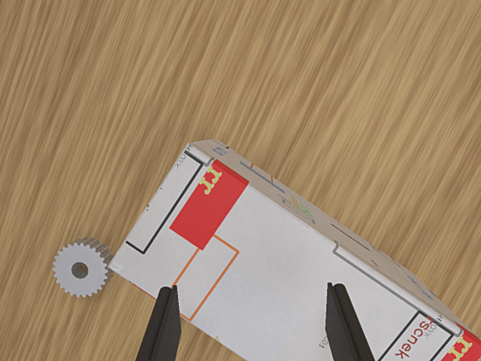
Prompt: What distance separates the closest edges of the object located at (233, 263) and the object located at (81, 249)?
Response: 36 millimetres

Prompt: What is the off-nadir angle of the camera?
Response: 8°

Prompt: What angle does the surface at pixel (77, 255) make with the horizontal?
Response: 0°

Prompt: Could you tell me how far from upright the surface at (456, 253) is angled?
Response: 90°

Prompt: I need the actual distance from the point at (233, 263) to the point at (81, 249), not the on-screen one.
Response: 114 millimetres

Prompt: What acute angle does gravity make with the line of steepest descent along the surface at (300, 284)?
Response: 90°

